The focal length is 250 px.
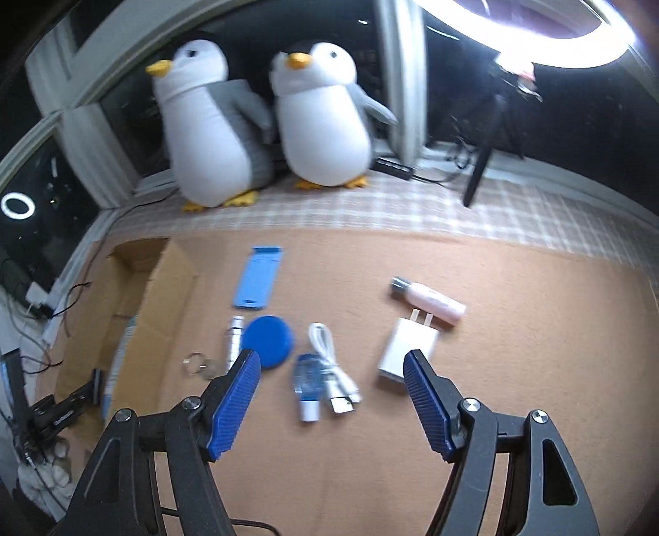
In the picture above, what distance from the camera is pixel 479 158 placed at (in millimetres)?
247

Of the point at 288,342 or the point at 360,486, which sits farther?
the point at 288,342

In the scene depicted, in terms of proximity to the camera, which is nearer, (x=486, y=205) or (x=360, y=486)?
(x=360, y=486)

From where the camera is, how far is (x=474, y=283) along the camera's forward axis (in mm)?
224

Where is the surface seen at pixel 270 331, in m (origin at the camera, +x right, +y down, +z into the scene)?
(-0.053, 0.040, 0.217)

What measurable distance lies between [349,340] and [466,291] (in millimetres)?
122

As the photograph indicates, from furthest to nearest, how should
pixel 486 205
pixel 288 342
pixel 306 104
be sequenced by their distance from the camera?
pixel 486 205
pixel 306 104
pixel 288 342

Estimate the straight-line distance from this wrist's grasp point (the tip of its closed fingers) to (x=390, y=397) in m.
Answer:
0.09

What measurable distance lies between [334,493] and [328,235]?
25.7cm

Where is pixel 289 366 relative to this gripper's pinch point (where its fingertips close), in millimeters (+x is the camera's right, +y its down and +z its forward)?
(-37, 32, 80)

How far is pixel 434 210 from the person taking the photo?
0.947 ft

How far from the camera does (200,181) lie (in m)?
0.31

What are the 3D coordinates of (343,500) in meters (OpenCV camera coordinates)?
(0.009, 0.160, 0.140)

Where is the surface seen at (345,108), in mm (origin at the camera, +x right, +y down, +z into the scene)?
(17, -208, 246)

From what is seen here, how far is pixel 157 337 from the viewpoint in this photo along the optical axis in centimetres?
21.6

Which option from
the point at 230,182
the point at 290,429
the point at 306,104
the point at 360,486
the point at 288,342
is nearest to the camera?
the point at 360,486

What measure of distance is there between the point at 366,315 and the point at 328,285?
1.96 inches

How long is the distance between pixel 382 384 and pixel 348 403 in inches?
1.28

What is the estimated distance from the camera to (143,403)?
18.3cm

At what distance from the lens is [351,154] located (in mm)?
288

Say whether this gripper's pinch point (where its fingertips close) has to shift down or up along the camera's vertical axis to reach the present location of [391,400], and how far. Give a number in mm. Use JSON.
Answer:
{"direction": "down", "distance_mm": 52}

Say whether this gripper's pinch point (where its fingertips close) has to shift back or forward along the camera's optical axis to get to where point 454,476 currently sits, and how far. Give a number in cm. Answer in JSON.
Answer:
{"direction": "back", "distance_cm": 8.4}

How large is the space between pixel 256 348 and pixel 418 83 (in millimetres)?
373

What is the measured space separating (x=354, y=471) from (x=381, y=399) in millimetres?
62

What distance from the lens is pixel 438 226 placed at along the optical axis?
27.2 centimetres

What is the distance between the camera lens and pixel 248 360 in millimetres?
100

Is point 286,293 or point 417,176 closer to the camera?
point 286,293
